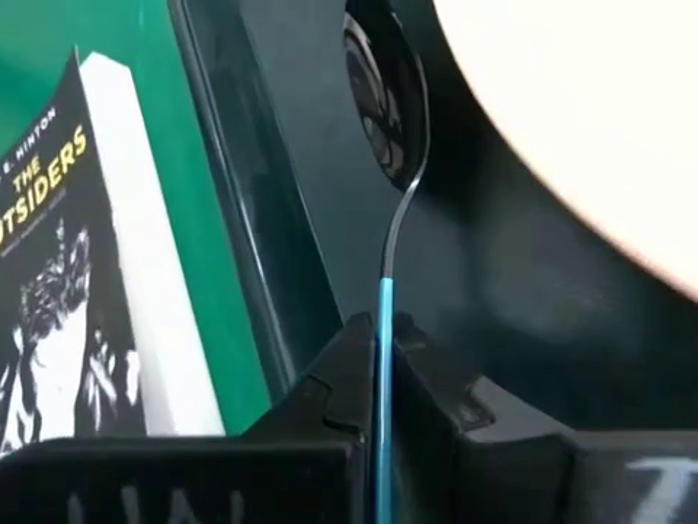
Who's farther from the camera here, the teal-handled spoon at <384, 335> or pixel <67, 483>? Probably the teal-handled spoon at <384, 335>.
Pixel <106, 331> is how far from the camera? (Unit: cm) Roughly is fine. Close to 19 centimeters.
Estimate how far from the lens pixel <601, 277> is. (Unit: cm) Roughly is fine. About 12 centimeters.
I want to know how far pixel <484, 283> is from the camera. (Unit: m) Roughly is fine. Close to 0.14 meters.
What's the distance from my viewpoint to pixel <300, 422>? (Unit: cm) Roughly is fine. 6 centimeters.
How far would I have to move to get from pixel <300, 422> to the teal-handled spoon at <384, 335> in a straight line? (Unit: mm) About 35 millimeters apart.
